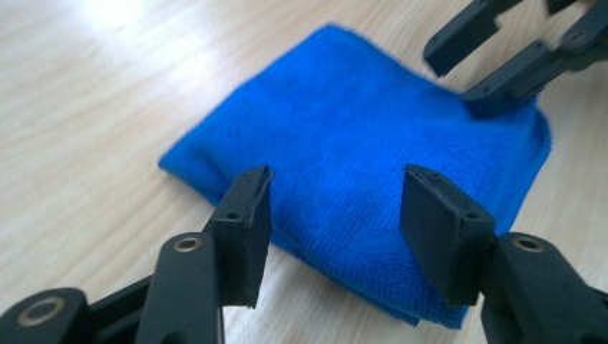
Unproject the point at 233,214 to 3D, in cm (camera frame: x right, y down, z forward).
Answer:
(-1.7, 1.0, 7.4)

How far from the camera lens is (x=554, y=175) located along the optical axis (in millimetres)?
171

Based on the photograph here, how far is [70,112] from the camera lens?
0.647 feet

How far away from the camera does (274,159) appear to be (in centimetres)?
15.1

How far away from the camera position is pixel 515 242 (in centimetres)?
6.5

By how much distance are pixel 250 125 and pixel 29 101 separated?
0.159 metres

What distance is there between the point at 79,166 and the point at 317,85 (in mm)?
143

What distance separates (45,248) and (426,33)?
0.284 meters

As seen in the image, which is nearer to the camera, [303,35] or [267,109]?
[267,109]

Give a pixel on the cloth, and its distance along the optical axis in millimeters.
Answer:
(359,158), 153 millimeters

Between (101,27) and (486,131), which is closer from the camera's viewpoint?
(486,131)

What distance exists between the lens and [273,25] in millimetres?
254

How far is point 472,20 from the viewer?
0.168 m

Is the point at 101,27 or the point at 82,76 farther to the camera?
the point at 101,27

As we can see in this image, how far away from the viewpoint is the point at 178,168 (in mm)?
157

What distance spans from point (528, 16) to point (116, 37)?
341 millimetres

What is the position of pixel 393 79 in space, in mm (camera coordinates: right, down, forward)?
(55, -58, 194)

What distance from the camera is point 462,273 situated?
72 millimetres
